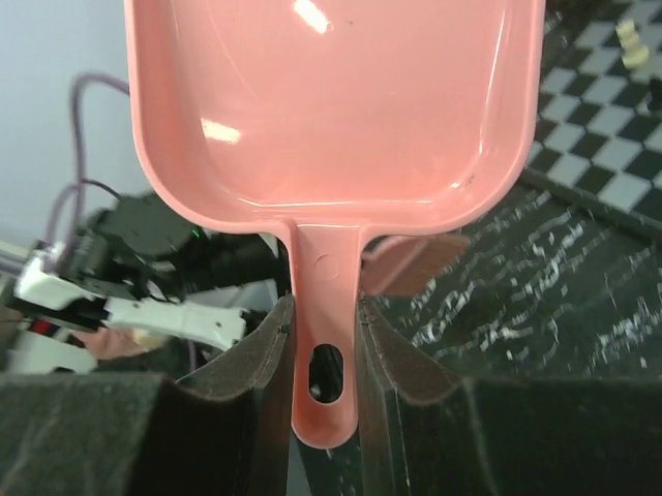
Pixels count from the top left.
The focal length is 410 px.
Prompt: At what distance from the camera does the surface at column 479, row 314 appear? I need it in centimetres. Just the number.
Response: 51.5

Prompt: At what distance from the camera does the surface at column 509, row 216 appear? I need it in centimetres. Just the number.
Response: 54.1

Prompt: At what distance from the camera does the surface at column 521, row 435 appear? I need it in centimetres. Just the number.
Response: 3.2

Prompt: At what distance from the camera does the surface at column 468, row 150 appear? I need it in centimetres. Just the number.
Response: 15.6

Prompt: At what distance from the camera does the surface at column 259, row 262 appear? I need it in centimetres. Just the number.
Response: 36.1

Prompt: At what distance from the camera does the surface at column 615, row 231 appear? I need it in centimetres. Just the number.
Response: 43.8

Prompt: How distant is the surface at column 303, row 114 from the surface at column 259, row 262? I need it in centimetres. Just the number.
Response: 21.9

